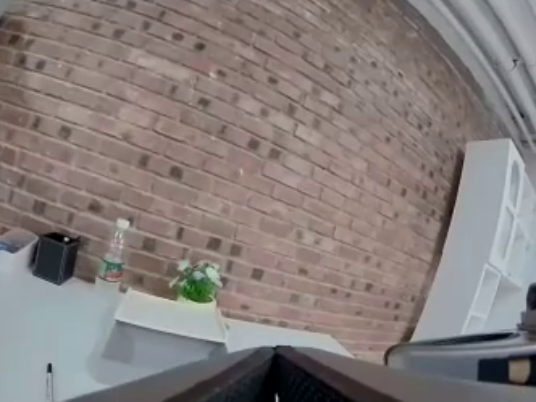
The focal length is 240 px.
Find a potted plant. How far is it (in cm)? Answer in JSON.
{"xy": [197, 283], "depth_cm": 65.0}
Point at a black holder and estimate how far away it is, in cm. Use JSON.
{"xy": [58, 251], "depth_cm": 52.9}
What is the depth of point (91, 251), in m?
0.644
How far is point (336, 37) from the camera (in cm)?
86.0
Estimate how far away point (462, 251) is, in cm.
103.1
